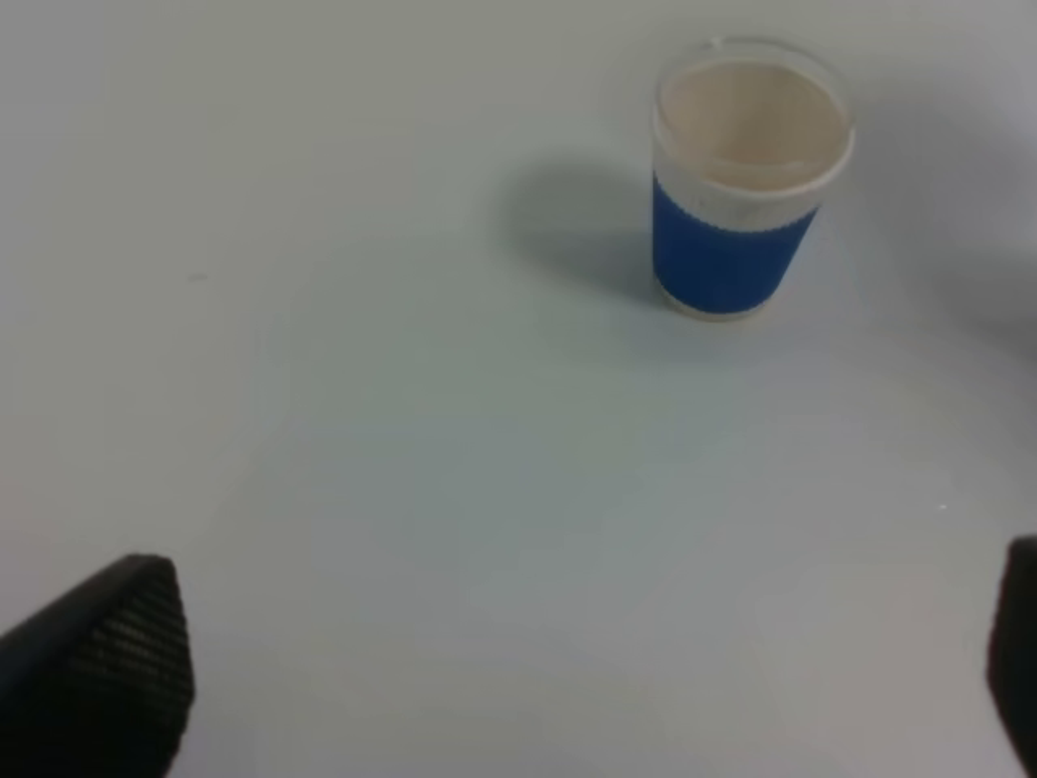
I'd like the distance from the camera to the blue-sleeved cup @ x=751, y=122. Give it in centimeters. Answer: I'd say 35.6 centimeters.
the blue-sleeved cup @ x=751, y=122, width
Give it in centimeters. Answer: Probably around 6.2 centimeters.
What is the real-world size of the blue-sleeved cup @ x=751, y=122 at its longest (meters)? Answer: Around 0.107 meters long.
